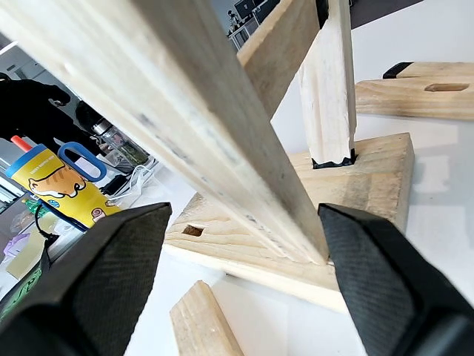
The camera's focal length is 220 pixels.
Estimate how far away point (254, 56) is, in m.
0.081
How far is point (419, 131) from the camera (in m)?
0.197
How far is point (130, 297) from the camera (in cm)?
6.8
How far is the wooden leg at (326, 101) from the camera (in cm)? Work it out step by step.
Real size ≈ 9.0 cm
Opposite edges: (322, 26), (331, 166)
Apparent size = √((331 - 322)² + (166 - 26)²) = 140 px
Depth = focal length × real size / apparent size = 220 × 9.0 / 140 = 14.1 cm
